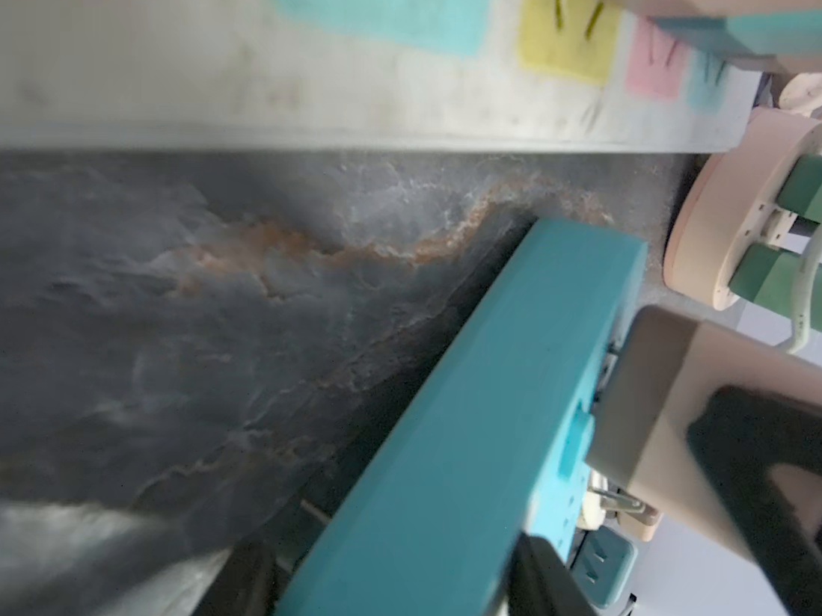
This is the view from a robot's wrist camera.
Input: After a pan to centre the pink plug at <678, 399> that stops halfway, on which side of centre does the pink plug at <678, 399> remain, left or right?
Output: Right
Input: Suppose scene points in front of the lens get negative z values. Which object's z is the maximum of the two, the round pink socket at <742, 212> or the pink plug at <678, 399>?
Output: The pink plug
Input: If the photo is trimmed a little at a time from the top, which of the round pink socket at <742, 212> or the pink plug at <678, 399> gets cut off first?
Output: The round pink socket
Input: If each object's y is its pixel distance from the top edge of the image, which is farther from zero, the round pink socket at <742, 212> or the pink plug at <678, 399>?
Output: The pink plug
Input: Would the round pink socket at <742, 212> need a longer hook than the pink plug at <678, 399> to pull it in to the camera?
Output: Yes
